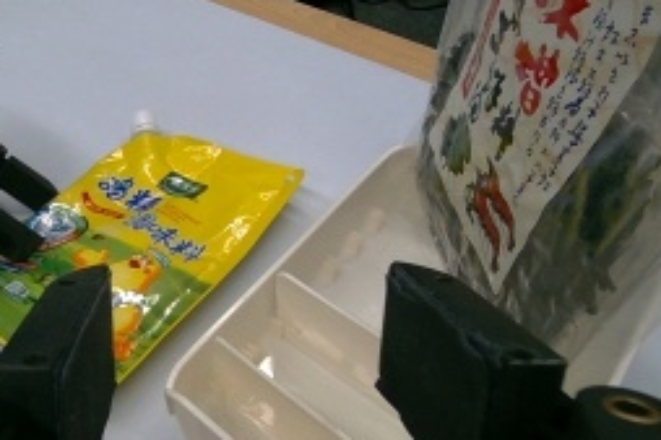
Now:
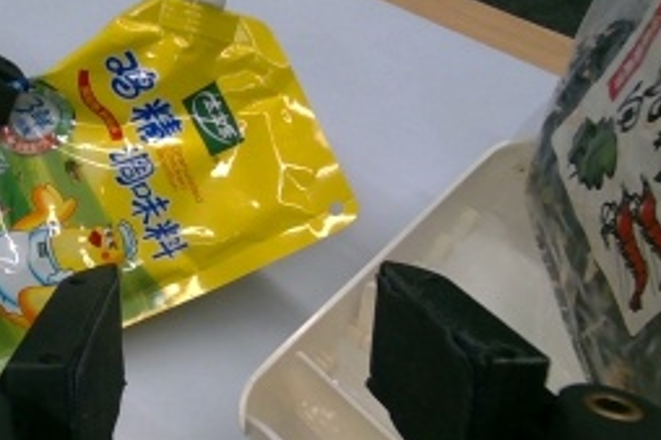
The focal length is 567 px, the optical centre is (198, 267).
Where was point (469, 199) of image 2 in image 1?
[373, 199]
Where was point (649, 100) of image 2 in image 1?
[485, 94]
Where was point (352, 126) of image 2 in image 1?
[272, 144]
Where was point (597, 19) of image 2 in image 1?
[450, 34]
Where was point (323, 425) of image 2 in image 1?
[252, 410]
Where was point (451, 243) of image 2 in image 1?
[362, 240]
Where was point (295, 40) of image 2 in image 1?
[218, 72]
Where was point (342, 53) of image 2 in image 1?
[261, 81]
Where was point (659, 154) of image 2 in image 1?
[495, 137]
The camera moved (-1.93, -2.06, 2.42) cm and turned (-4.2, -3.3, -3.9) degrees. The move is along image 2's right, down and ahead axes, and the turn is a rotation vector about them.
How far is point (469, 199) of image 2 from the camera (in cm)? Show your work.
In image 1: (373, 199)
Lens distortion: small
Corrected for the turn = (373, 199) rotated by (4.2, 3.3, 3.9) degrees = (417, 168)
Parallax in x = 417 − 469 = -52 px
Pixels from centre = 417 − 198 = 219 px
Depth = (focal length × move right − pixels from centre × move ahead) ÷ parallax = (567 × (-1.93) − 219 × 2.42) ÷ (-52) = (-1094.31 − 529.98) ÷ (-52) = -1624.29 ÷ (-52) = 31.2 cm
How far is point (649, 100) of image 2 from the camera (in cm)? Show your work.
In image 1: (485, 94)
Lens distortion: small
Corrected for the turn = (485, 94) rotated by (4.2, 3.3, 3.9) degrees = (549, 63)
Parallax in x = 549 − 649 = -100 px
Pixels from centre = 549 − 198 = 351 px
Depth = (focal length × move right − pixels from centre × move ahead) ÷ parallax = (567 × (-1.93) − 351 × 2.42) ÷ (-100) = (-1094.31 − 849.42) ÷ (-100) = -1943.73 ÷ (-100) = 19.4 cm
